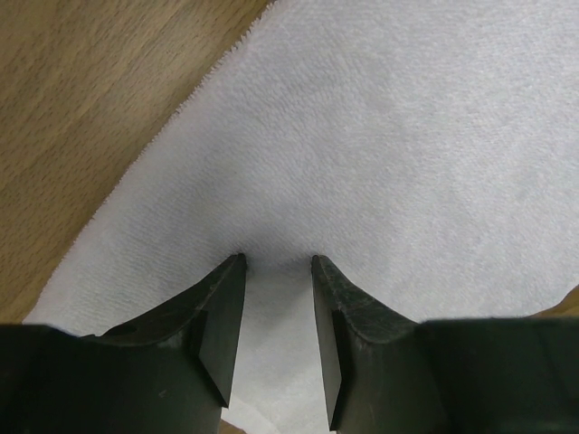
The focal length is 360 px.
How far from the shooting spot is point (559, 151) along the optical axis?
0.443ft

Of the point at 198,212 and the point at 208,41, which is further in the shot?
the point at 198,212

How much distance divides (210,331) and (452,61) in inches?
4.56

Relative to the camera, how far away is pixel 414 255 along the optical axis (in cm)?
15.3

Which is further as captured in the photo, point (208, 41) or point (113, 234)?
point (113, 234)

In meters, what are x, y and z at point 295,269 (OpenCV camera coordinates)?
(0.001, 0.021, 0.153)

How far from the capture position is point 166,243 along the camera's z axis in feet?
0.479

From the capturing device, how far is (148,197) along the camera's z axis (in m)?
0.136

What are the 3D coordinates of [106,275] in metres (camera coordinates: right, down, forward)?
(-0.080, 0.023, 0.151)

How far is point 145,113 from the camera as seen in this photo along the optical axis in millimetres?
122

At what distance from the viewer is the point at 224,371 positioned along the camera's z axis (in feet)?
0.358

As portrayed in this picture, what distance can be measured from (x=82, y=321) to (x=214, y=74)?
0.126 meters

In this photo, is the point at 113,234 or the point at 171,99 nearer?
the point at 171,99

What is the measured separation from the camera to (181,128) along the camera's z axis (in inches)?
4.89

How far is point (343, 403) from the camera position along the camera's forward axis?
69 mm

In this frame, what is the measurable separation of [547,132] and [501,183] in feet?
0.077

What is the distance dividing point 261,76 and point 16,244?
118 mm
